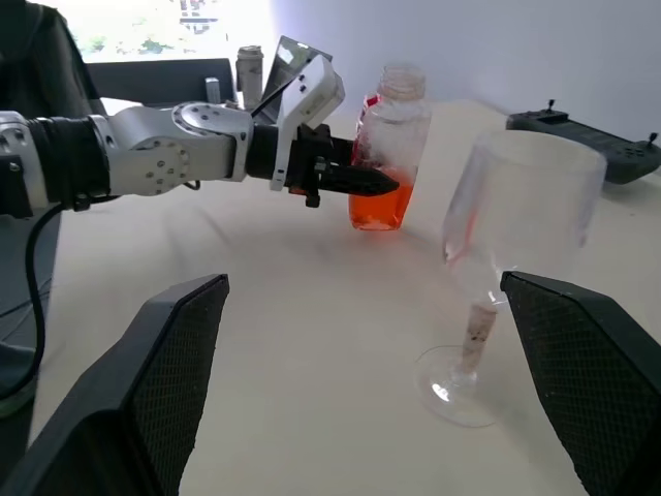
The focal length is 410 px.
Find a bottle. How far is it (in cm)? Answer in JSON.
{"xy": [396, 116], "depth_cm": 35.3}
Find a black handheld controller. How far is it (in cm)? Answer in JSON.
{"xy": [632, 160], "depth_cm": 49.3}
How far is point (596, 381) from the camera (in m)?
0.069
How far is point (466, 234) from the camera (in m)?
0.205
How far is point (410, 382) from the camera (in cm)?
28.5
